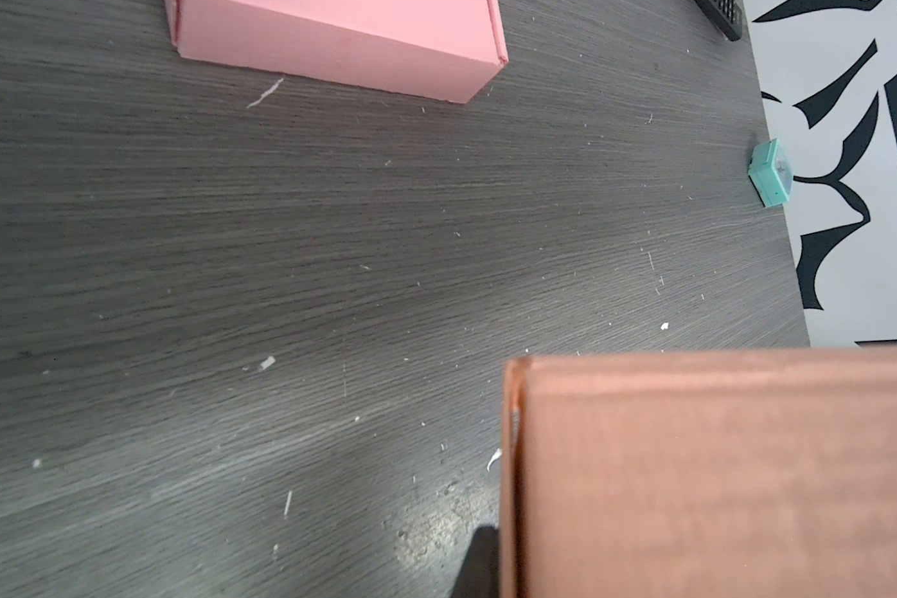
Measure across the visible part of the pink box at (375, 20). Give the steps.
Physical size ≈ 15.6 cm
Edges: (169, 20), (500, 20)
Size in pixels = 500 − 169 = 331 px
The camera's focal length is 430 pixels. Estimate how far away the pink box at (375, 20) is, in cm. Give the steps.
Depth = focal length × physical size / size in pixels = 430 × 15.6 / 331 = 20.3 cm
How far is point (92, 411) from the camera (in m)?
0.152
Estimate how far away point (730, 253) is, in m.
0.501
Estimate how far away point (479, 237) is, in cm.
27.0
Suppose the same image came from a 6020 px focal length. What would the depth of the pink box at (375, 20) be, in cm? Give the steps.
Depth = focal length × physical size / size in pixels = 6020 × 15.6 / 331 = 283.7 cm
